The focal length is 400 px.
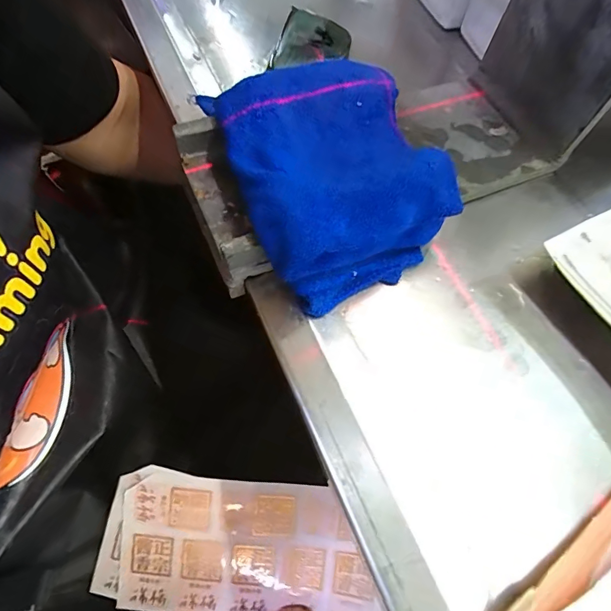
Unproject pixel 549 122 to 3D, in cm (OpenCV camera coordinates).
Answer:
(16.5, -12.4, 27.0)

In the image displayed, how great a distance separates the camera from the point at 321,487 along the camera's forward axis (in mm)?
309

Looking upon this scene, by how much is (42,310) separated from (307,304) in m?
0.15

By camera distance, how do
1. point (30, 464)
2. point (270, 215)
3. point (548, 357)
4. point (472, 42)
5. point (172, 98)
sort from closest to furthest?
1. point (270, 215)
2. point (548, 357)
3. point (30, 464)
4. point (172, 98)
5. point (472, 42)

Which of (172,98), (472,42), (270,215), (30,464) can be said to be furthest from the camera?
(472,42)

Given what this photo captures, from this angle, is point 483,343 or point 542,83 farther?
point 542,83

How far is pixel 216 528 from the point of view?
12.07 inches

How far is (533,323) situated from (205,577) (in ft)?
0.98

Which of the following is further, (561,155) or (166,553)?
(166,553)

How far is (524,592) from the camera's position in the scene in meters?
0.17

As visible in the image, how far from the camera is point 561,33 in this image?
249mm

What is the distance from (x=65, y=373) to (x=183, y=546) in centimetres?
15.9

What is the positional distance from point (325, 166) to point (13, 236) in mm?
170

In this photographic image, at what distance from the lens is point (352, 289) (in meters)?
0.24

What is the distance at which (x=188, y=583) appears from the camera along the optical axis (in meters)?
0.31

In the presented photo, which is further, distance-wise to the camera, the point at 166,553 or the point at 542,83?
the point at 166,553

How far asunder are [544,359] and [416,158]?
137mm

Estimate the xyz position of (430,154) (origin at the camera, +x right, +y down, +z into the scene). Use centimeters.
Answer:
(7.1, -8.6, 22.6)

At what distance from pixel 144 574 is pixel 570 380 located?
33.0 centimetres

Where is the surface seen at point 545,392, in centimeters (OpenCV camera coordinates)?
(13.2, 4.8, 21.9)

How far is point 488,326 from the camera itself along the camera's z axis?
0.23 meters

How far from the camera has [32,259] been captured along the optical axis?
0.687 ft

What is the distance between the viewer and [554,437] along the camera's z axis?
0.21 m
